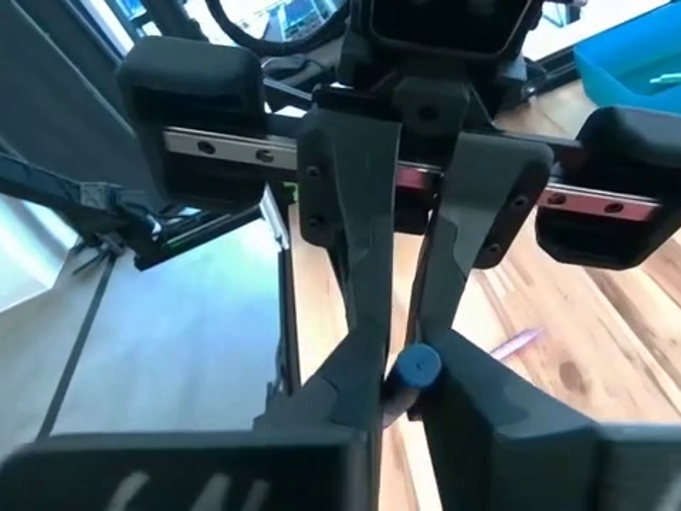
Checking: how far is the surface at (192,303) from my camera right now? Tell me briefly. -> Estimated at 2.20 metres.
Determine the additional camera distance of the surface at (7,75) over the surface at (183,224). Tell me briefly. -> Just about 1.64 metres.
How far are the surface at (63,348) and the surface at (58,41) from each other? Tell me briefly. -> Close to 1.66 metres.
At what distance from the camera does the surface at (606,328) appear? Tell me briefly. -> Approximately 0.40 metres.
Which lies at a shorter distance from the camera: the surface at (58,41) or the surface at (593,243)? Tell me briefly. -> the surface at (593,243)
